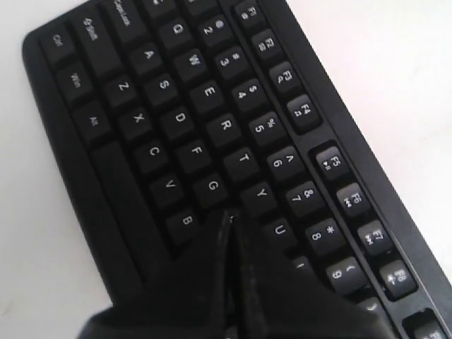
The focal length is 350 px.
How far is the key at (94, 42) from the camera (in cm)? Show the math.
Real span ≈ 1.5 cm
Edges: (83, 48), (109, 36)
Span in pixels = sqrt((109 - 83)^2 + (48 - 36)^2) = 29 px
Distance from the camera = focal length * real span / span in pixels = 350 * 1.5 / 29 = 18.1 cm
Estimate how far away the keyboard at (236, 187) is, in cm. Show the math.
Real span ≈ 14.4 cm
Edges: (98, 268), (352, 120)
Span in pixels = sqrt((352 - 98)^2 + (268 - 120)^2) = 294 px
Distance from the camera = focal length * real span / span in pixels = 350 * 14.4 / 294 = 17.1 cm
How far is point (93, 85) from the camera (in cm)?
18.1
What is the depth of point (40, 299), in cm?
18.7
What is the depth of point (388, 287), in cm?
15.1
